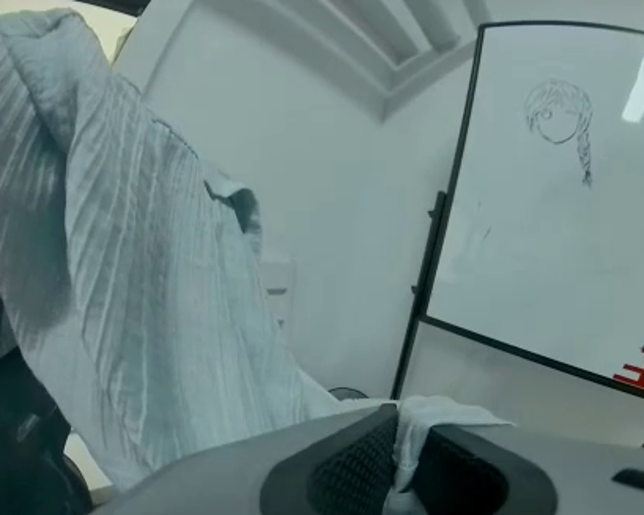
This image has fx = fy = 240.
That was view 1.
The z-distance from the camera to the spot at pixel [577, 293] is 11.1 inches.
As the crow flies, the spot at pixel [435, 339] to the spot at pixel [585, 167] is 29.1 inches.
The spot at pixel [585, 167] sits 11.1 inches from the camera.
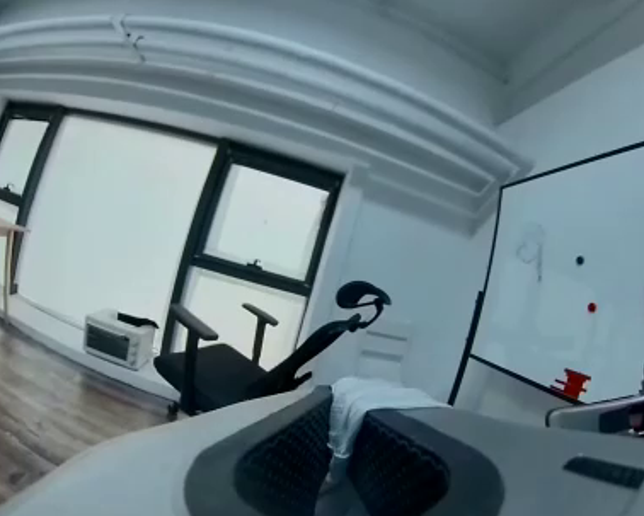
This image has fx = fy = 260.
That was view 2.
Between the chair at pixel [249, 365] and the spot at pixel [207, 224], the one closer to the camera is the chair at pixel [249, 365].
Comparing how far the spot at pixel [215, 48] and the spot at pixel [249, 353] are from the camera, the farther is the spot at pixel [249, 353].
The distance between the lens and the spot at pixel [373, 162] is 65.7 inches.
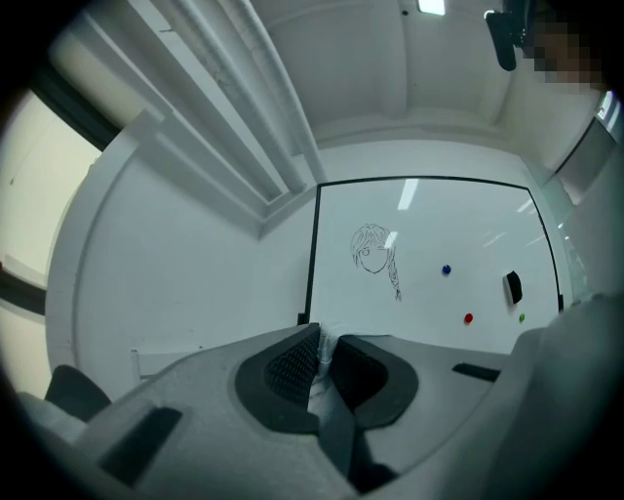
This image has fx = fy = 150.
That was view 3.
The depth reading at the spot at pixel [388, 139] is 42.5 inches.
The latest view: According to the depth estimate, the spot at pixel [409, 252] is 17.8 inches from the camera.
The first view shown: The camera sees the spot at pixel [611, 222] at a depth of 9.4 inches.
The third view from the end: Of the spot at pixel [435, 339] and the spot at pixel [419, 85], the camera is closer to the spot at pixel [435, 339].
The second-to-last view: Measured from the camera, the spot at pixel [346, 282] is 63.2 inches away.
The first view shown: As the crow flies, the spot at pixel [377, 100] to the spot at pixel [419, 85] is 8.4 inches.
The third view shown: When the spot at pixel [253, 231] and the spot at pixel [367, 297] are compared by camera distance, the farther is the spot at pixel [253, 231].
